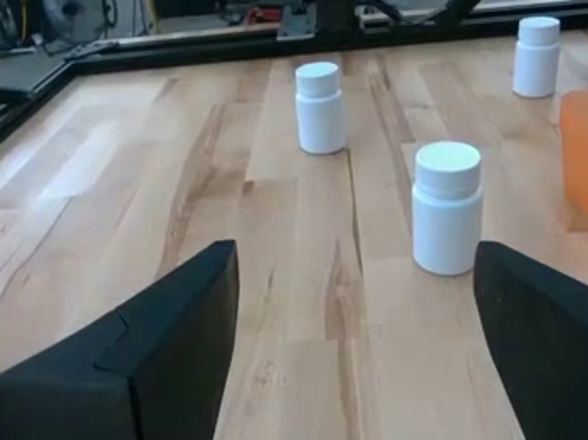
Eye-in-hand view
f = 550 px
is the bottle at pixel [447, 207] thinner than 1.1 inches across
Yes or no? no
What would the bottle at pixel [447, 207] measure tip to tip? 7.9 centimeters
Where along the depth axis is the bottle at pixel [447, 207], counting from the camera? 30.3 centimeters
